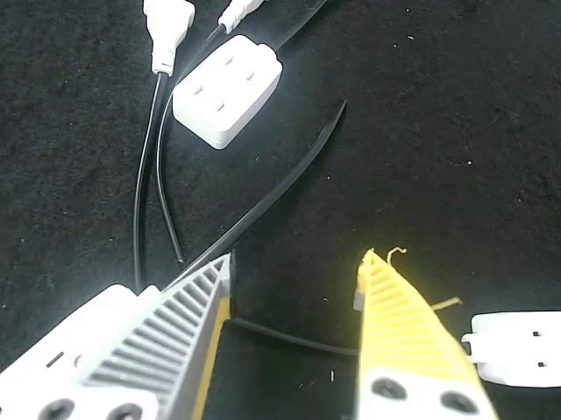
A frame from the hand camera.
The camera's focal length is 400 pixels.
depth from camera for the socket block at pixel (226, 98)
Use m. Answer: Its depth is about 0.170 metres.
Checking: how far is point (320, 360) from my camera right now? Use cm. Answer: Around 15.9 centimetres.
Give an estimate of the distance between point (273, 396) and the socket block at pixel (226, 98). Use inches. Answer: Best guess: 4.8 inches.
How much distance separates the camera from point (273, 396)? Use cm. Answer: It's 15.1 centimetres away.
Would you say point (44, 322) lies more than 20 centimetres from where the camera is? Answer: nope
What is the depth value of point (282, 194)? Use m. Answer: Its depth is about 0.181 metres.
